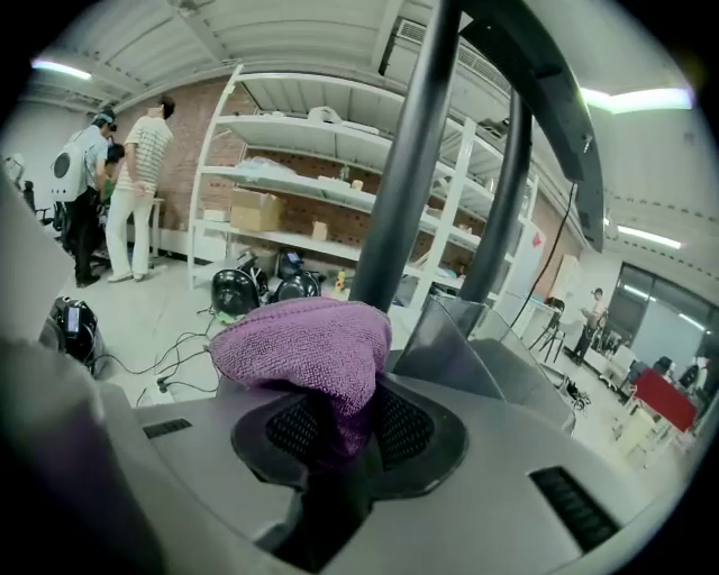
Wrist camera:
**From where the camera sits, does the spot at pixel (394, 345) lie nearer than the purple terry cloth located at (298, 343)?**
No

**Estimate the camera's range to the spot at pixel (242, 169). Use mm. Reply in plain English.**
In this image, the depth of the spot at pixel (242, 169) is roughly 932 mm.

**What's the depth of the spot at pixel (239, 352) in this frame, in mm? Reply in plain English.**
From the viewpoint of this photo, the spot at pixel (239, 352) is 77 mm away.

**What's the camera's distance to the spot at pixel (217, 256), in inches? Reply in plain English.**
The spot at pixel (217, 256) lies at roughly 66.3 in from the camera.

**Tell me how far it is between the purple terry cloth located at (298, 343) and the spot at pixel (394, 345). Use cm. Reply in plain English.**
The 3D distance between the purple terry cloth located at (298, 343) and the spot at pixel (394, 345) comes to 106.1 cm.

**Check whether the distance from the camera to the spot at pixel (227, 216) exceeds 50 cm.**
Yes

